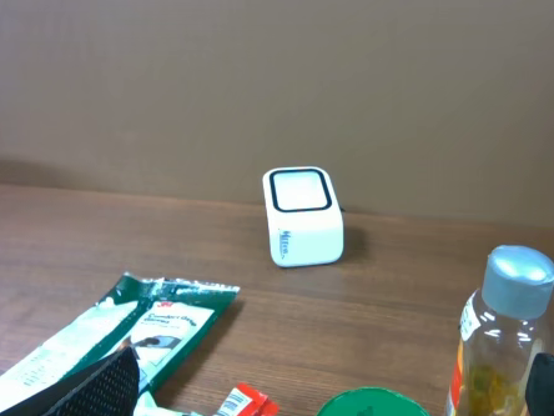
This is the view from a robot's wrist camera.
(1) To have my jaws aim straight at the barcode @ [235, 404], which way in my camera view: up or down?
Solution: Looks like down.
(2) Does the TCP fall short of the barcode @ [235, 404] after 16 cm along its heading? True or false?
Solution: False.
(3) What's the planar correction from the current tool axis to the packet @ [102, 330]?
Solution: Shift 20.8 cm to the left and 16.5 cm down.
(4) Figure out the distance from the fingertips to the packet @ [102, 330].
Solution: About 34.2 cm from the packet @ [102, 330].
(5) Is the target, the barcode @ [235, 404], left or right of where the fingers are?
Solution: That's left.
